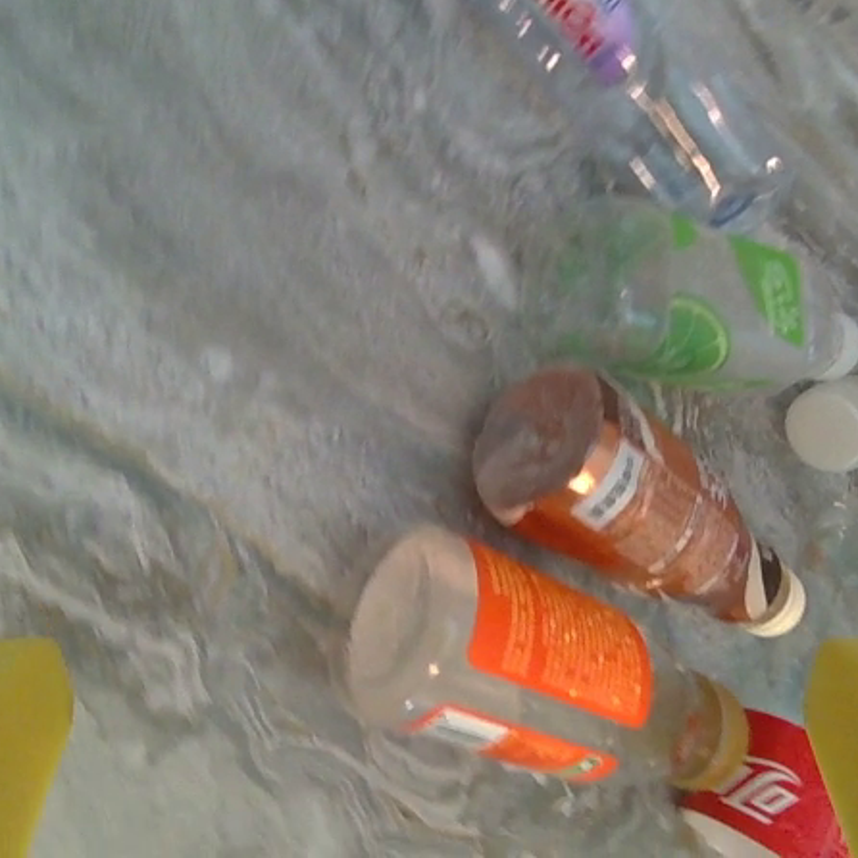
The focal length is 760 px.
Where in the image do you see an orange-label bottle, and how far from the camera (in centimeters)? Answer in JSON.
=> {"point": [522, 656], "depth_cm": 20.3}
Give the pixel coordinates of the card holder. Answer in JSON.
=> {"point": null}
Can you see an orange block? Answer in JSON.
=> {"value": false}
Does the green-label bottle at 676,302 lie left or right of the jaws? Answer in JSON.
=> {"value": "right"}
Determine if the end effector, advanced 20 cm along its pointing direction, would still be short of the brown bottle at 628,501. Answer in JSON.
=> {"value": false}
